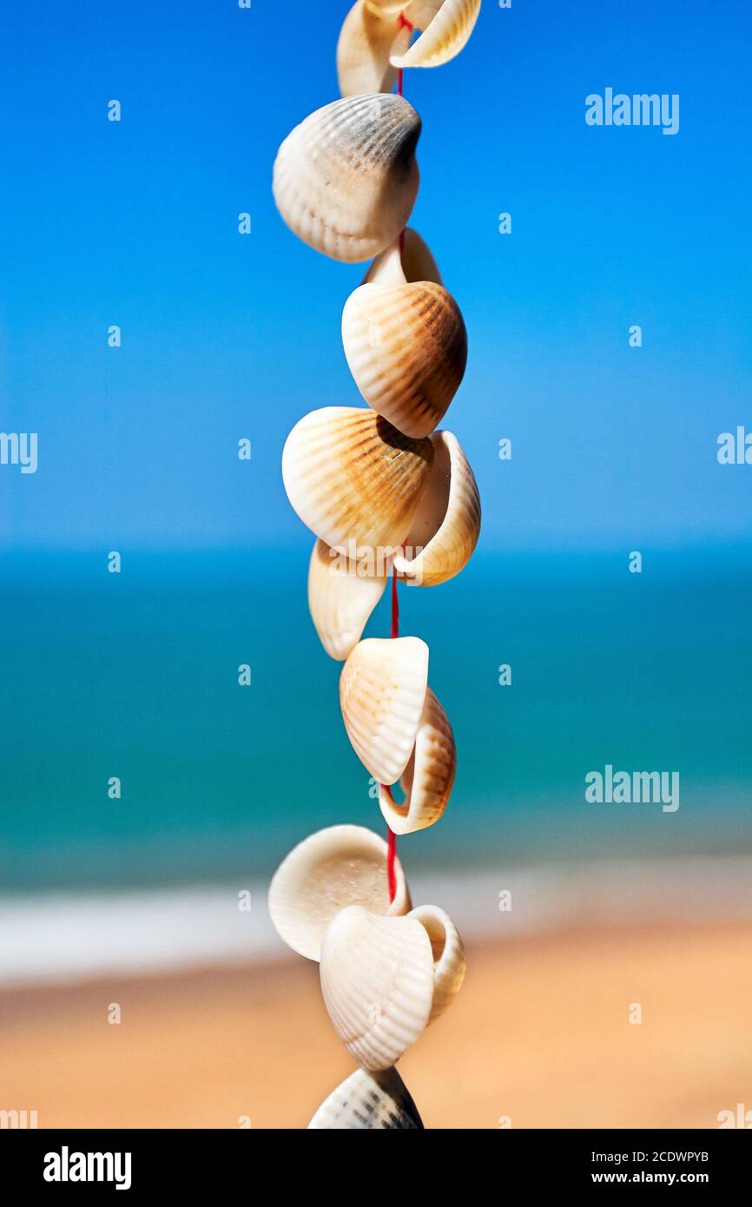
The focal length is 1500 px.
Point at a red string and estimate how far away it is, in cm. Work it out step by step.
Pixel: (393, 591)
Edge pixels: (393, 893), (405, 18)
Span in the image = sqrt((405 - 393)**2 + (893 - 18)**2) = 875 px
Actual span ~ 17.0 cm
Depth = focal length * actual span / span in the image = 1500 * 17.0 / 875 = 29.1 cm
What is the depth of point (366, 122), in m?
0.273
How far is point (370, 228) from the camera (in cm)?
27.9
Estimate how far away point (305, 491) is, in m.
0.278
